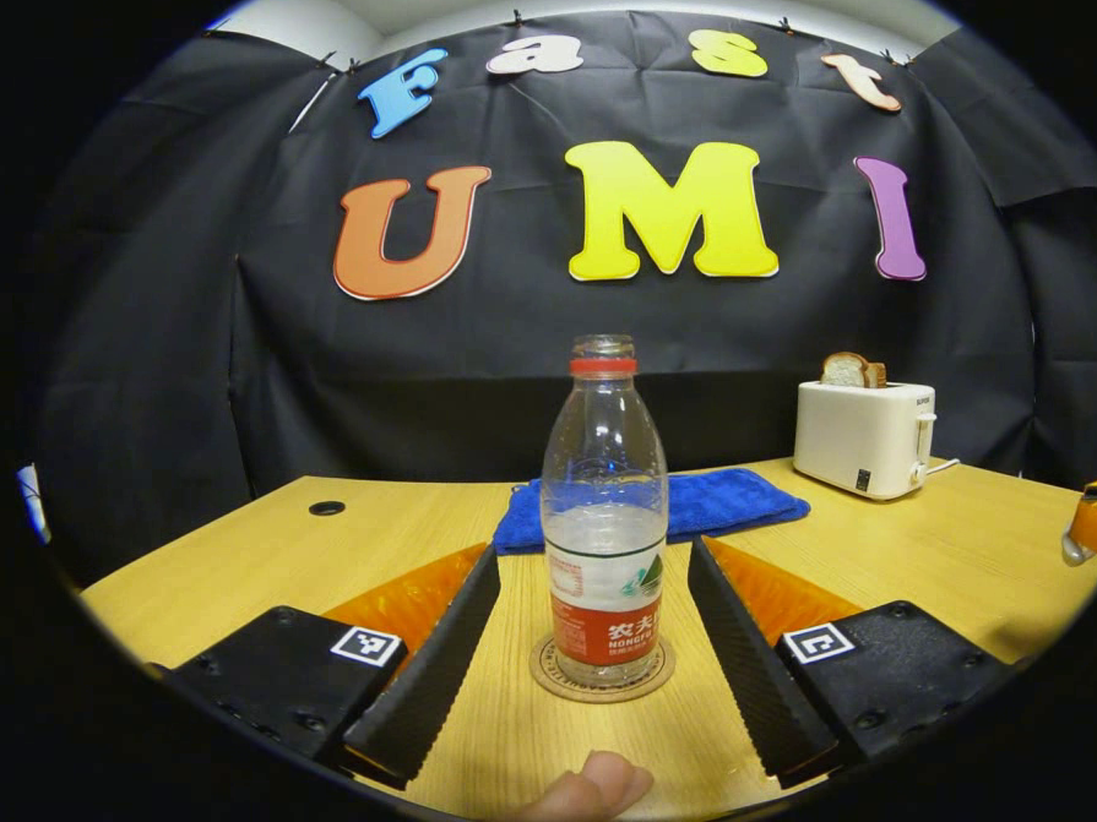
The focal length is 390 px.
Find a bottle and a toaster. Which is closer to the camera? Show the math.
Bottle: pixel (606, 474), depth ≈ 14.2 cm
Toaster: pixel (862, 434), depth ≈ 39.7 cm
Compare the depths: 14.2 < 39.7
Closer to the camera: bottle
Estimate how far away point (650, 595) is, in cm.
14.6
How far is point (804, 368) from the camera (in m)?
0.557
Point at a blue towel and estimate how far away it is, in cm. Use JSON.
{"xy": [726, 501], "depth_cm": 37.8}
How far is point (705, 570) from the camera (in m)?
0.123
